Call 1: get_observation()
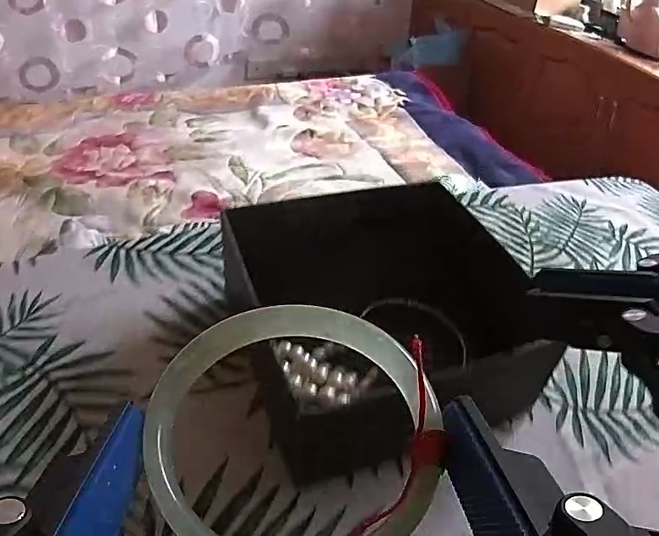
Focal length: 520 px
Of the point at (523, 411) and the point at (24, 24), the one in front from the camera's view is the point at (523, 411).
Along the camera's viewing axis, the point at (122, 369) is 24 cm out.
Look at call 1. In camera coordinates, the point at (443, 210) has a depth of 29 cm.
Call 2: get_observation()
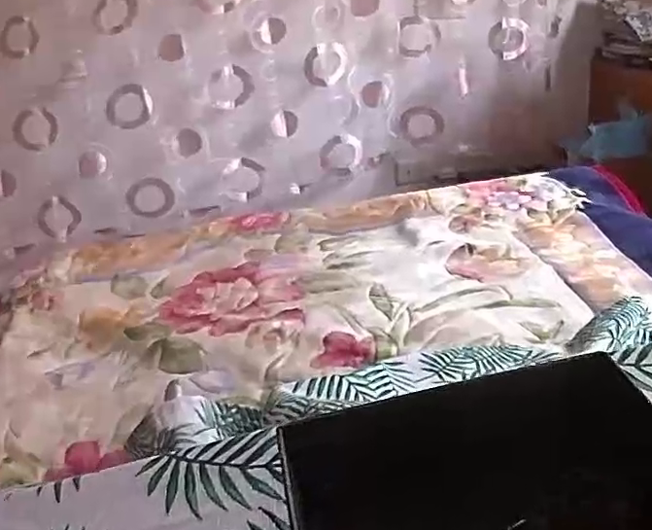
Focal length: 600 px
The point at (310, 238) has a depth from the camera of 125 cm.
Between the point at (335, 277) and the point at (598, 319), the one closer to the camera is the point at (598, 319).
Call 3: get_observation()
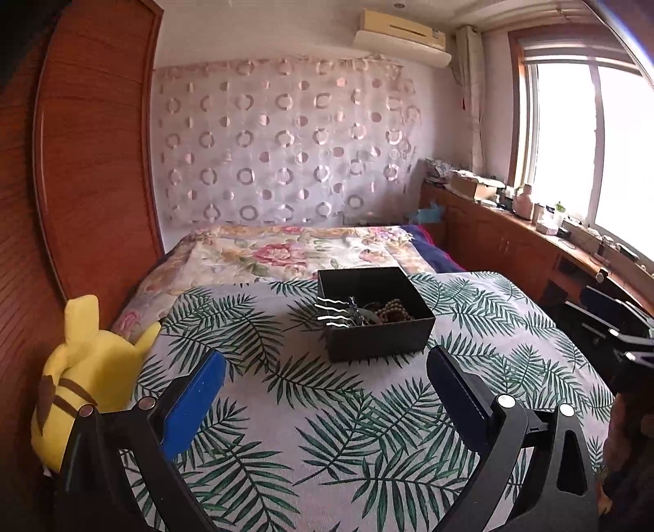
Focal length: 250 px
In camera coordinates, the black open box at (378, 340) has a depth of 28 cm.
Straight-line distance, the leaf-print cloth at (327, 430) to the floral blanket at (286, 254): 105 cm.
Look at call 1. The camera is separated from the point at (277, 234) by 27 cm.
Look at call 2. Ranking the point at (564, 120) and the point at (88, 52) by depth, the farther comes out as the point at (564, 120).
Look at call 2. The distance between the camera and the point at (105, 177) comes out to 192 cm.
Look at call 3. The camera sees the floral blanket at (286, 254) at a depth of 121 cm.
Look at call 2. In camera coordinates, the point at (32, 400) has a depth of 82 cm.
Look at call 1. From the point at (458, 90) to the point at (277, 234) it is 181 cm.
